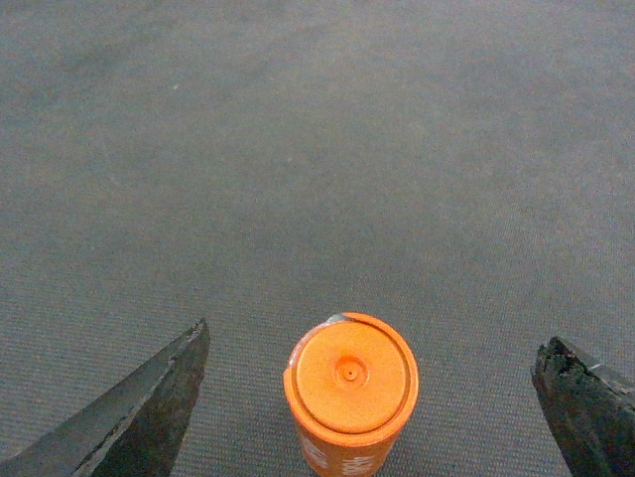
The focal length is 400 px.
- Checking: how far is the spot at pixel (317, 420) from the spot at pixel (171, 238)? Give it in mm.
= 201
- Check if the spot at pixel (317, 420) is closer to camera than the spot at pixel (167, 52).
= yes
- So how far away from us is the spot at pixel (448, 162) in this picture? Give it in mm.
= 344
- Tell me if the spot at pixel (171, 363) is beyond 40 mm from the camera.
= yes
- Which is further into the scene, the spot at pixel (163, 388) or the spot at pixel (200, 297)?
= spot at pixel (200, 297)
- Along the viewing direction, how far away is the spot at pixel (171, 238)? Give it in mm.
= 282
